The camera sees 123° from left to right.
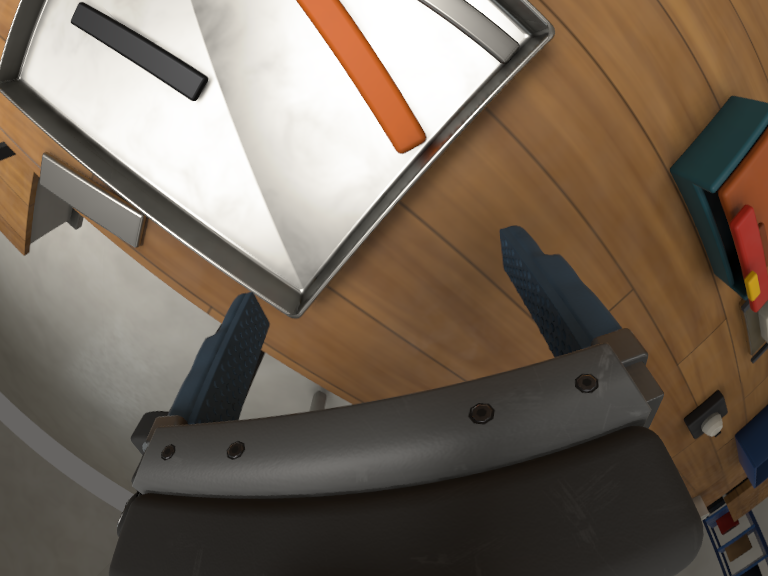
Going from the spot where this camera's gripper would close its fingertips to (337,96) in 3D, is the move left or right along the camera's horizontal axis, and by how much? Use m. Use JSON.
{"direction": "left", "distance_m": 0.037}

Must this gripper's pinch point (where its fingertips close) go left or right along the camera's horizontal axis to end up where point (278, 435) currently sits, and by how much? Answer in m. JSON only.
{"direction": "left", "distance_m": 0.018}

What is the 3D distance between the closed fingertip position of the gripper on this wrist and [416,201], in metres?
0.20

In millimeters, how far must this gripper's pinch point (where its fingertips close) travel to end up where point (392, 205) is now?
150

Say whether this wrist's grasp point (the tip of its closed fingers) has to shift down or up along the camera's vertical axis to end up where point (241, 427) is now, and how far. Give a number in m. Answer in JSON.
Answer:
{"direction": "down", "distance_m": 0.035}

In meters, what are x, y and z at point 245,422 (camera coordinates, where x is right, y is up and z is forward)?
(-0.031, -0.030, 0.072)

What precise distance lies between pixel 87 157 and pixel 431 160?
0.35 metres

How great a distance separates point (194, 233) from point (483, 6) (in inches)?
13.64

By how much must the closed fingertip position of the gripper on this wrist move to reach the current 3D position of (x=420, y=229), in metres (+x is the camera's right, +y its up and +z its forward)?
(0.039, 0.054, 0.192)

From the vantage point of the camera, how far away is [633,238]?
33.9cm

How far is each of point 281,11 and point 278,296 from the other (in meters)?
0.28

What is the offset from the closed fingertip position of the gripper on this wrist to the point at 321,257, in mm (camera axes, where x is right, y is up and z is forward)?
(-60, 27, 206)

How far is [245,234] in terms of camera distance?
34.9 centimetres

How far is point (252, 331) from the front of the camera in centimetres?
14.5

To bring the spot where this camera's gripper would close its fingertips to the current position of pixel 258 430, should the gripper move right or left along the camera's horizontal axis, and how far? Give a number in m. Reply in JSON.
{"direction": "left", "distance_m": 0.023}

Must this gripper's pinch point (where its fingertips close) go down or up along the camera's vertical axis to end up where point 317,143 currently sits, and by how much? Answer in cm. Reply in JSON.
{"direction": "up", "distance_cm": 12.7}

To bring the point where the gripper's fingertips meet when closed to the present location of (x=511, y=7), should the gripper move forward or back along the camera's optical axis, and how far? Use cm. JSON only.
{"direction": "forward", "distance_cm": 6.5}

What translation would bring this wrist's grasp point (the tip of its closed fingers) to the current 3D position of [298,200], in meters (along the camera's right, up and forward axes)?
(-0.079, 0.080, 0.175)

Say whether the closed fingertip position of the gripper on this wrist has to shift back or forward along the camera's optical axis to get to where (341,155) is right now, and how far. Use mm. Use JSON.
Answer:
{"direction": "forward", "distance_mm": 153}

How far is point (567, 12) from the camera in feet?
0.75
